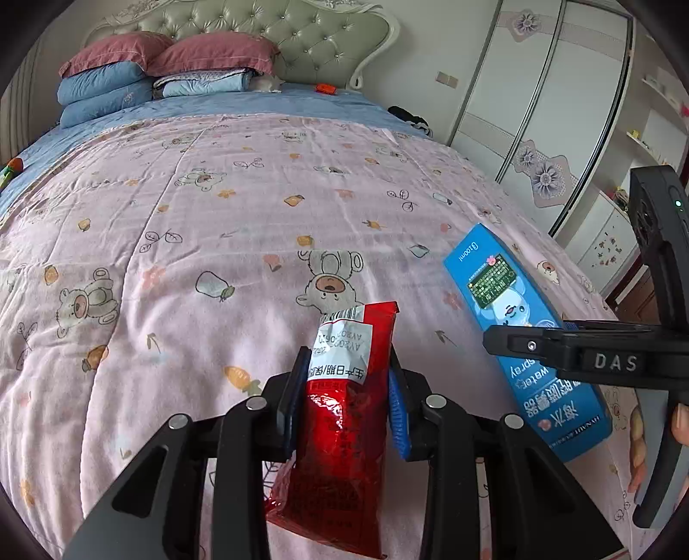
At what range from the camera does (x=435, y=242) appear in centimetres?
23.7

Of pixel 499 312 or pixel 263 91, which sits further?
pixel 263 91

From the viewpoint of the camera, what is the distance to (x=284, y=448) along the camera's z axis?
0.063m

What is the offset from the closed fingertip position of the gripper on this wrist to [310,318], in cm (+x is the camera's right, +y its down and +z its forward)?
(-2.0, -1.7, 1.8)

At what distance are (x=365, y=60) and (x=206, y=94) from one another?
3.391ft

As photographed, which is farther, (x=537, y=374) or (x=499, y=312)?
(x=499, y=312)

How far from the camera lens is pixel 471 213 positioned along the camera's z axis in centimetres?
32.0

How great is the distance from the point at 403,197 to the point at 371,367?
24.5cm

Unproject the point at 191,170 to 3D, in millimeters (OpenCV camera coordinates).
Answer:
(-180, -137, 248)

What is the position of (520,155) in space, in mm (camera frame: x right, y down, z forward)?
(1123, -854, 1280)

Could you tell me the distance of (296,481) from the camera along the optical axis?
0.066 metres

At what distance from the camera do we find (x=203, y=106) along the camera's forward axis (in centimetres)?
58.4

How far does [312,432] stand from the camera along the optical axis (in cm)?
7.7

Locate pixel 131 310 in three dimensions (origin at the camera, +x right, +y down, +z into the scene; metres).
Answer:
(-0.132, 0.014, 0.123)

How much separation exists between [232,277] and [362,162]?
0.271m

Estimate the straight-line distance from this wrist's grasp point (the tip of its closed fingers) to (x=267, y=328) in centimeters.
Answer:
4.5

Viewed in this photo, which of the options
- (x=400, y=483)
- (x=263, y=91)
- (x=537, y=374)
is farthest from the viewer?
(x=263, y=91)

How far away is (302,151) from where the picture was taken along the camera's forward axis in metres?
0.327

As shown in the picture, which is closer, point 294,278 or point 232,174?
point 294,278

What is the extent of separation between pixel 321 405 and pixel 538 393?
123 millimetres

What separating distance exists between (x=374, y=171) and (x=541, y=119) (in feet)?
5.384

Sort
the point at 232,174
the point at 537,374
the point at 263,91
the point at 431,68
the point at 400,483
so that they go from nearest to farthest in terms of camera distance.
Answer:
the point at 400,483
the point at 537,374
the point at 232,174
the point at 263,91
the point at 431,68

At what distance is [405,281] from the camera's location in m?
0.188

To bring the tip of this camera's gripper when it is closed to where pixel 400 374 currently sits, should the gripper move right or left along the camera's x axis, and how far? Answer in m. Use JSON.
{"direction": "right", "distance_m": 0.020}

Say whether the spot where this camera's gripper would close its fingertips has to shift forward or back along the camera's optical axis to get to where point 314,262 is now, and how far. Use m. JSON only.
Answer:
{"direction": "forward", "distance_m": 0.050}

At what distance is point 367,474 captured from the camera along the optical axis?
6.9 cm

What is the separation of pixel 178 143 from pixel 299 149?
193 mm
